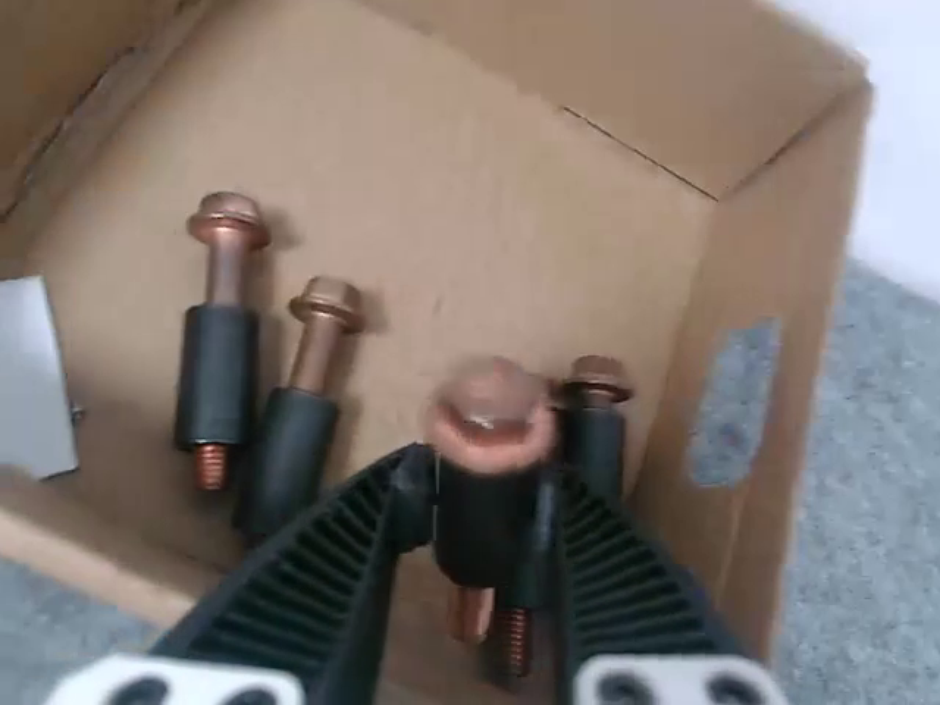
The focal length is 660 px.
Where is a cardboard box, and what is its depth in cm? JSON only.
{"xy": [547, 182], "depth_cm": 22.5}
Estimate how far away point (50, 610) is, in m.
0.149
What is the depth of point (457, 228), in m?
0.209
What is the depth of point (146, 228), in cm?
17.9
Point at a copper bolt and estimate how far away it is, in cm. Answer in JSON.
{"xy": [328, 307], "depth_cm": 17.2}
